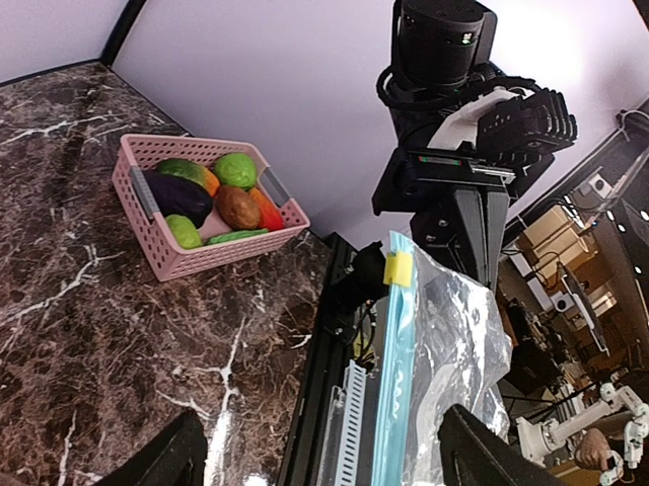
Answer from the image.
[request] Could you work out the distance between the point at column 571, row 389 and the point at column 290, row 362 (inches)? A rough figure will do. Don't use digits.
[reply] One hundred seventy-seven inches
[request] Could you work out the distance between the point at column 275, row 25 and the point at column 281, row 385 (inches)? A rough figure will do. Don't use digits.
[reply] Twenty-six inches
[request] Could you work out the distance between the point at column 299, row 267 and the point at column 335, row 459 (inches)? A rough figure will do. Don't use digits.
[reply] Fourteen inches
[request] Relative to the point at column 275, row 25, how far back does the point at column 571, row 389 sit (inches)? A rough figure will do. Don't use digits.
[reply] One hundred three inches
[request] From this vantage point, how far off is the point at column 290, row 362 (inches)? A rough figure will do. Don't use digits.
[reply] Twenty inches
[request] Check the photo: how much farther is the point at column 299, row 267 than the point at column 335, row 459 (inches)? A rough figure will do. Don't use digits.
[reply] Nine inches
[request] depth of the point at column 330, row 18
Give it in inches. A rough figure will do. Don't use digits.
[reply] Twenty-three inches
